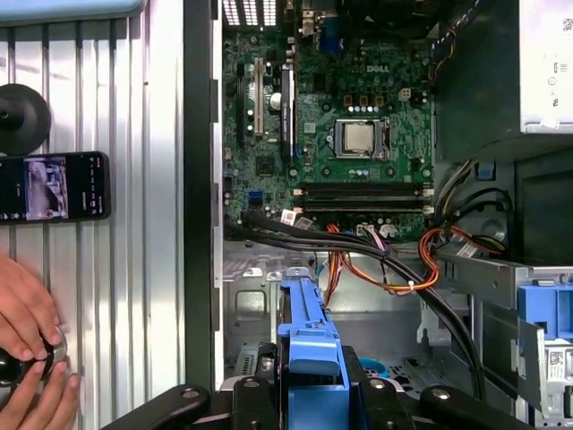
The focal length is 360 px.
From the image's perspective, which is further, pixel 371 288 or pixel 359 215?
pixel 371 288

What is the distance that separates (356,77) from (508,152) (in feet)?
0.599

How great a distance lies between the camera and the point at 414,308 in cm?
43.1

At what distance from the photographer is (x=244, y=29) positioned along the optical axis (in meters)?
0.403

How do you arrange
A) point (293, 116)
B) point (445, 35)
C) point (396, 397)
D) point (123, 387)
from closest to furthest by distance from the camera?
point (396, 397)
point (293, 116)
point (445, 35)
point (123, 387)

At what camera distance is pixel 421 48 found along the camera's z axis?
1.353 ft

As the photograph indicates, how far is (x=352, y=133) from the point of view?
0.405 metres

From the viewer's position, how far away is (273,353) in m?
0.138

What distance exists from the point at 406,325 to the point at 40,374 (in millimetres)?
418

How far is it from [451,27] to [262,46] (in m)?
0.209

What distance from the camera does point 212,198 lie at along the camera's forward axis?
0.837 feet

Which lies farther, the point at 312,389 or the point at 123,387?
the point at 123,387

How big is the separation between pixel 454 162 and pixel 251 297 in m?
0.291

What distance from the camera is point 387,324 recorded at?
42.9 cm

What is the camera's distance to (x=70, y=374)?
415 millimetres

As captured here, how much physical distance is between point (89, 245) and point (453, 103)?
0.445 m

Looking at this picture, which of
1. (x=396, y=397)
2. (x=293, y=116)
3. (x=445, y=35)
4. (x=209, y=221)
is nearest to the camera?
(x=396, y=397)

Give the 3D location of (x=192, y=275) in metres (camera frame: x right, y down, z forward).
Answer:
(-0.066, 0.040, 0.250)

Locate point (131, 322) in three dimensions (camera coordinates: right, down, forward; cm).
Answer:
(-18.6, 12.4, 42.0)

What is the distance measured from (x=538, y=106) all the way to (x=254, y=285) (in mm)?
323

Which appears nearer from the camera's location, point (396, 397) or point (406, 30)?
point (396, 397)

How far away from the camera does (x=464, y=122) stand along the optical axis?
1.181 ft

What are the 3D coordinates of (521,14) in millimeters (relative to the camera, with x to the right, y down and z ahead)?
(184, -160, 274)
